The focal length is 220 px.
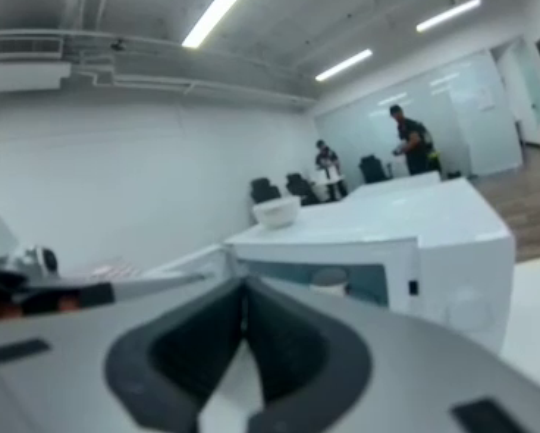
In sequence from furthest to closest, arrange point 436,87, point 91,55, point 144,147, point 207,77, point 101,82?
point 436,87
point 207,77
point 144,147
point 101,82
point 91,55

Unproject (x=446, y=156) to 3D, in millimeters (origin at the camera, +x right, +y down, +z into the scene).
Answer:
(3608, -1037, 3773)

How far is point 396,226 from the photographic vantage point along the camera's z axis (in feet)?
0.92

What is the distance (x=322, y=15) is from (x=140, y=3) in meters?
3.16

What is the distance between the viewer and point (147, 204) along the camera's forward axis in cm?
271.9

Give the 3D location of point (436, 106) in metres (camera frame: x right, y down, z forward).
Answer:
(3.487, -2.048, 3.620)

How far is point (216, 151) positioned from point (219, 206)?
3.084ft

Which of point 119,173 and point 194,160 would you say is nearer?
point 119,173

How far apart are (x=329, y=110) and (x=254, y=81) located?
7.828ft

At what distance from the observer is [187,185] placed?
123.66 inches

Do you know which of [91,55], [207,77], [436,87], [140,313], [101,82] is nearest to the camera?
[140,313]

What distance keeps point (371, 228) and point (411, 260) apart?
0.08m

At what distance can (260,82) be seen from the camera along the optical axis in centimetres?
395.7

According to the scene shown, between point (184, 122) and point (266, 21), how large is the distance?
2.31 m

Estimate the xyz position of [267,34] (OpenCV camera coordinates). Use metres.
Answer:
(0.042, -3.370, 3.246)

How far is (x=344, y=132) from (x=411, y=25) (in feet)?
9.71

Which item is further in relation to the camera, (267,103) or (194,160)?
(267,103)

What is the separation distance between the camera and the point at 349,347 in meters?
0.06

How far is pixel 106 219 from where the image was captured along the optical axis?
234.4cm

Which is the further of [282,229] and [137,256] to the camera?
[137,256]

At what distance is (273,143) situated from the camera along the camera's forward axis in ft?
14.86

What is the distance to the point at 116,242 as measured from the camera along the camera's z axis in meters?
2.42

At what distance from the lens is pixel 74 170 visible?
2.07 meters
